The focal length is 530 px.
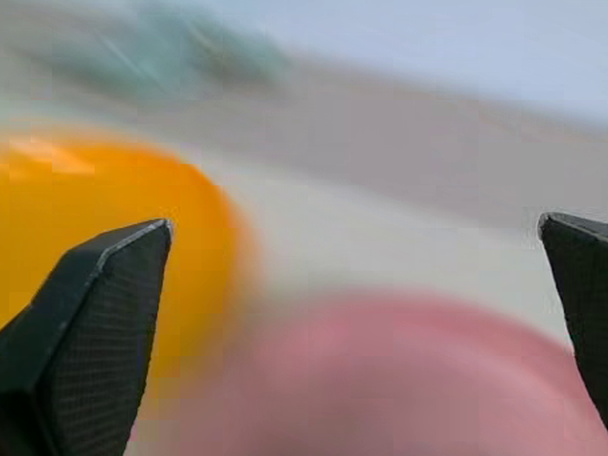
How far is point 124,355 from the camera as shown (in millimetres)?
77

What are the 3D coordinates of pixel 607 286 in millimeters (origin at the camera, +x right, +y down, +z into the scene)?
(46, 9, 80)

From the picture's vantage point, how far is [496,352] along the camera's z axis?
0.762ft

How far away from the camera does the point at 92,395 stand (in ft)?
0.222

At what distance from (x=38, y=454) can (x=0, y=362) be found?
1.1cm

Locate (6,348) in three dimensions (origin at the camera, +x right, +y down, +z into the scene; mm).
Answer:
(-35, 14, 61)

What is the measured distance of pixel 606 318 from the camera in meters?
0.081

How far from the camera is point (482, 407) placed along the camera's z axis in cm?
21.7

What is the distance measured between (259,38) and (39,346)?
462 mm

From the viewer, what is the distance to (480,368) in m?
0.229

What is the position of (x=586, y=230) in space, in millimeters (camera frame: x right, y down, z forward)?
(46, 0, 85)

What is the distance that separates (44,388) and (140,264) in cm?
3.0

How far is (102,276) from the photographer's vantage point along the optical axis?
0.071m

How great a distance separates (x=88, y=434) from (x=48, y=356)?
0.014 meters

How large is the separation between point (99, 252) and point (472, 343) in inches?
7.76

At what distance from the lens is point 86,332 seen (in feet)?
0.216

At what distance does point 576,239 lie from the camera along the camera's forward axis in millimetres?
88

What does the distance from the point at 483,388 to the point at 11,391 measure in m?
0.204
